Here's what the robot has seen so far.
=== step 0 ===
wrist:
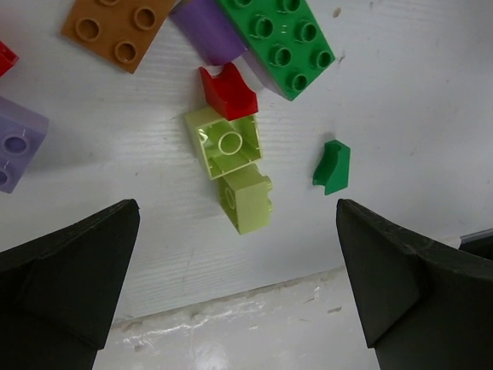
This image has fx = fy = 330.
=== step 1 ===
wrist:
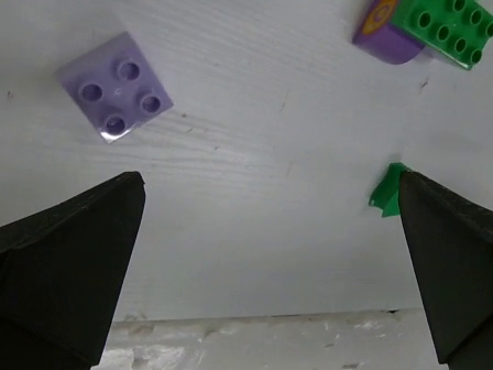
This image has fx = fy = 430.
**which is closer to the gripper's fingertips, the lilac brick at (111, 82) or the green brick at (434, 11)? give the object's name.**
the lilac brick

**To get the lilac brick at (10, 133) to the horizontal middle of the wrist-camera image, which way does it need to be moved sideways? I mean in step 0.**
right

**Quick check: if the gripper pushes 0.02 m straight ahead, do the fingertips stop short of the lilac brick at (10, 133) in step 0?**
no

